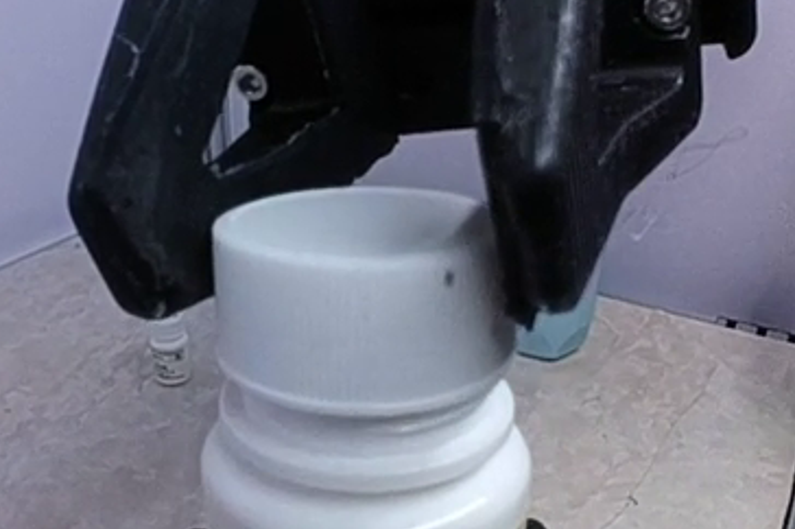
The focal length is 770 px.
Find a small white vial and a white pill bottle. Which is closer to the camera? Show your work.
Small white vial: at (167, 344), depth ≈ 55.8 cm
White pill bottle: at (365, 457), depth ≈ 6.2 cm
Depths: 6.2 < 55.8
Answer: white pill bottle
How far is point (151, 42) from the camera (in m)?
0.069
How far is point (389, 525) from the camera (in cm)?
6.1
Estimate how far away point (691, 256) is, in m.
0.686
